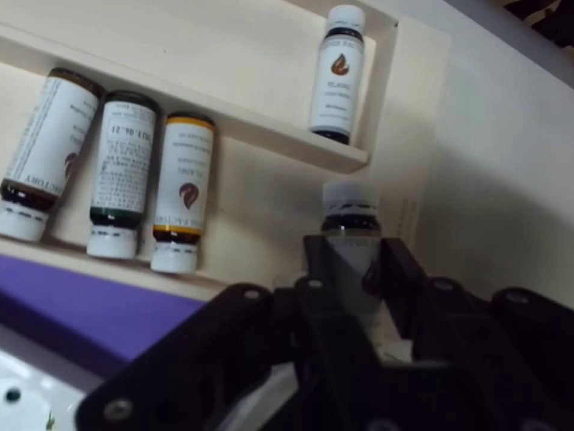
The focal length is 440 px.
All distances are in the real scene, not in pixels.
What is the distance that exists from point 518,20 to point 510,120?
0.250 ft

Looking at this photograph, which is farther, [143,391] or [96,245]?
[96,245]

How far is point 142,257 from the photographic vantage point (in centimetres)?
20.9

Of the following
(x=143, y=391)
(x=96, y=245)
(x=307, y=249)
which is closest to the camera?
(x=143, y=391)

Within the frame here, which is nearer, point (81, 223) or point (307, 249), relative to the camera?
point (307, 249)

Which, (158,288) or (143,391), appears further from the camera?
(158,288)

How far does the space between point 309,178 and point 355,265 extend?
97 millimetres

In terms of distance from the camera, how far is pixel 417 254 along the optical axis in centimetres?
27.7

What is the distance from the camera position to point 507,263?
0.301m

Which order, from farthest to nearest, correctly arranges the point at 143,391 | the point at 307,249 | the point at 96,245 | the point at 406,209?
the point at 406,209 → the point at 96,245 → the point at 307,249 → the point at 143,391

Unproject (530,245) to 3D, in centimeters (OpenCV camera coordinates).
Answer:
(16.9, 2.1, 30.9)

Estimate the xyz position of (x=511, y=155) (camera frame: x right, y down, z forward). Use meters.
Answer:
(0.156, -0.042, 0.309)

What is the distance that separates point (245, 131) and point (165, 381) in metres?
0.161

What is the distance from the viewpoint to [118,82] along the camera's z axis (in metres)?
0.202

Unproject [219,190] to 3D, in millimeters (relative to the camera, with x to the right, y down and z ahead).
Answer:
(-36, -14, 234)

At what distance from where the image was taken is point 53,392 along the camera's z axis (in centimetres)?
16.6

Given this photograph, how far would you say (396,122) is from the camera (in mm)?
242

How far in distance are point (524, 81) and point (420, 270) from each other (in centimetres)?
24.4

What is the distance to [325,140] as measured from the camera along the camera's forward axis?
0.232 metres

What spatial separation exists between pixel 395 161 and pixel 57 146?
0.168 m

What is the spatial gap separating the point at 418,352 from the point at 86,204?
16.4cm

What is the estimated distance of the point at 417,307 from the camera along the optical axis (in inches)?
5.12

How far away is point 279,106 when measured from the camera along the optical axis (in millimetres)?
248
